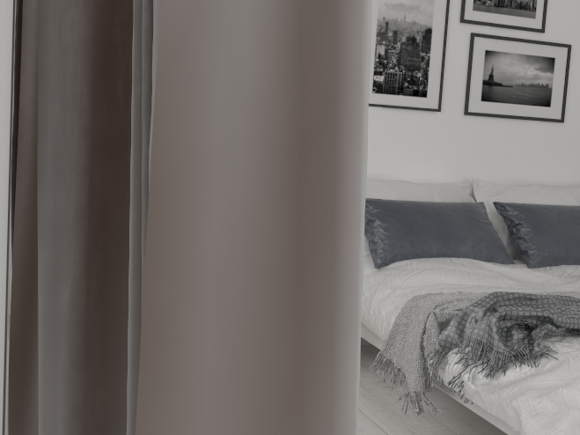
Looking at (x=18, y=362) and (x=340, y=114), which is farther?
(x=18, y=362)

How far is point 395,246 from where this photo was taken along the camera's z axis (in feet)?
12.7

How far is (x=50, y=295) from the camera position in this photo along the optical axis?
717mm

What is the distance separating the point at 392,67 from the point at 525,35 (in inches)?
36.5

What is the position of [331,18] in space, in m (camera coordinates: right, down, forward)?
(0.02, -0.08, 0.30)

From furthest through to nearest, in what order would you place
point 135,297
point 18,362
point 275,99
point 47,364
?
point 18,362
point 47,364
point 135,297
point 275,99

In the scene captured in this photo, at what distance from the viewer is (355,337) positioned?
32cm

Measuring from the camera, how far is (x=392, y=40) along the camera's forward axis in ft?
14.6

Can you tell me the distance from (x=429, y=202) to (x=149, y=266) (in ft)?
13.2

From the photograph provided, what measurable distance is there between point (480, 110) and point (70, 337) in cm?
429

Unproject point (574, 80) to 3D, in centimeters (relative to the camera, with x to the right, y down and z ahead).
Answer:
(180, -87, 490)

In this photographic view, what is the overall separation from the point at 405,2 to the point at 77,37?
13.2 feet

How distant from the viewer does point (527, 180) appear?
4875mm

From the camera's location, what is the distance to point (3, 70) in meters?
1.07

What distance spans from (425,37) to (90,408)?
412 centimetres

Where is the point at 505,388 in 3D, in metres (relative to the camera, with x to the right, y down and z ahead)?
(0.70, 0.55, 2.51)

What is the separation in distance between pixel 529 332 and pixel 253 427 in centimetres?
269

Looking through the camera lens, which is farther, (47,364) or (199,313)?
(47,364)

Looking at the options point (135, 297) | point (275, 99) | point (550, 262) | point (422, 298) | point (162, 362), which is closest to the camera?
point (162, 362)

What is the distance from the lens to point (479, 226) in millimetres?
4109

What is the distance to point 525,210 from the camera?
14.2 ft

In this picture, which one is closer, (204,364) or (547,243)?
(204,364)

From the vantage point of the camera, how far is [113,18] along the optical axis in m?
0.65
